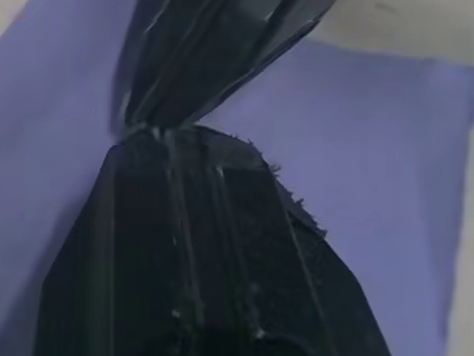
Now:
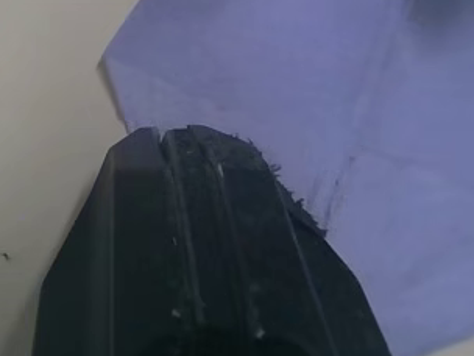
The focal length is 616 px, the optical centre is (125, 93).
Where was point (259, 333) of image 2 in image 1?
on the gripper
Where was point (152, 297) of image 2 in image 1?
on the gripper
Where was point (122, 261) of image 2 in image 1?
on the gripper
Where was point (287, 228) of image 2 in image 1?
on the gripper
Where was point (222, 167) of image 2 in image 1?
on the gripper
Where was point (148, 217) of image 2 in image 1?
on the gripper
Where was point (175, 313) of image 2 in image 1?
on the gripper
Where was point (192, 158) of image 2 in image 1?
on the gripper
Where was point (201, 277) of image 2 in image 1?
on the gripper
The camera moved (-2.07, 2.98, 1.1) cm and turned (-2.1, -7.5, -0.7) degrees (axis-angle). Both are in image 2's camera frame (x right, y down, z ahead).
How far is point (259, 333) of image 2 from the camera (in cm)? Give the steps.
Same point in image 1: it moves with the camera, so can't triangulate
Depth by eye ≈ 5.7 cm
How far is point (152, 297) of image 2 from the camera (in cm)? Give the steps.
Same point in image 1: it moves with the camera, so can't triangulate
Depth by eye ≈ 5.8 cm
